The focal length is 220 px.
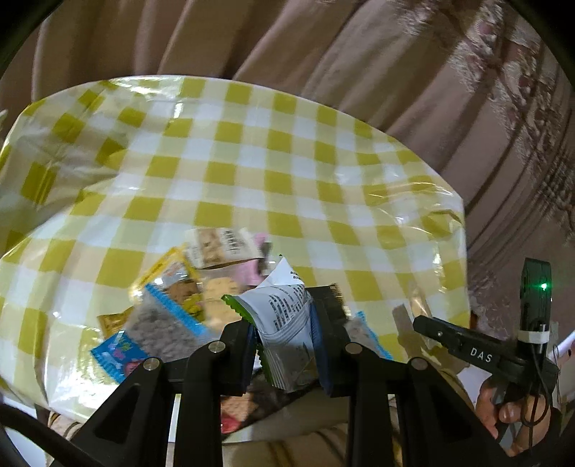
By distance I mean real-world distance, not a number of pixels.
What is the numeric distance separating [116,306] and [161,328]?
0.07 metres

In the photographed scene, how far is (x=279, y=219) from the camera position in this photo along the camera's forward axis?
358mm

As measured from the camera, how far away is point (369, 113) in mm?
494

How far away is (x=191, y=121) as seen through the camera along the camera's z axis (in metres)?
0.39

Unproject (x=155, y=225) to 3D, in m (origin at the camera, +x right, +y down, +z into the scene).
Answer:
(-0.177, -0.030, 0.268)

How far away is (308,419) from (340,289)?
0.18m

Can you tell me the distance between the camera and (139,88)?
32.9 cm

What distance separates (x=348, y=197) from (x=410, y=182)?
15.1cm

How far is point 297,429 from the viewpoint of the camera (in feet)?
0.52

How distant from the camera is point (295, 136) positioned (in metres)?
0.46

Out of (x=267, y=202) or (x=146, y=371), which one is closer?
(x=146, y=371)

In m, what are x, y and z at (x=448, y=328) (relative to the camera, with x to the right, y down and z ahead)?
(0.144, 0.070, 0.145)

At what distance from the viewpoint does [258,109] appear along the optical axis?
1.409 ft

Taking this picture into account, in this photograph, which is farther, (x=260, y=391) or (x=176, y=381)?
(x=260, y=391)

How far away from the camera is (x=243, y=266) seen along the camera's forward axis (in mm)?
234

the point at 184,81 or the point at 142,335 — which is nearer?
the point at 142,335

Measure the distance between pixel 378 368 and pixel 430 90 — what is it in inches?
28.23

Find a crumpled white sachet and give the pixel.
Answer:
(284, 313)
